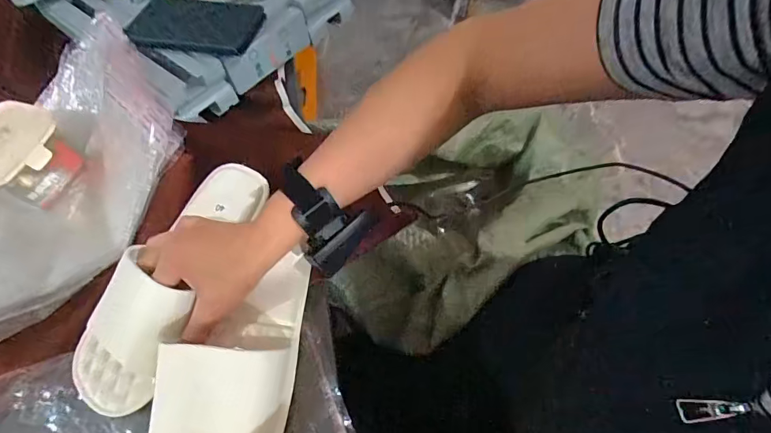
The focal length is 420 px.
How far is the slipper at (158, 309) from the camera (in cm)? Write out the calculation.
Opposite edges: (234, 163), (91, 409)
True size across the line of sight ≈ 26.6 cm
Size in the image = √((234 - 91)² + (409 - 163)²) = 285 px
Depth = focal length × true size / size in the image = 420 × 26.6 / 285 = 39.2 cm
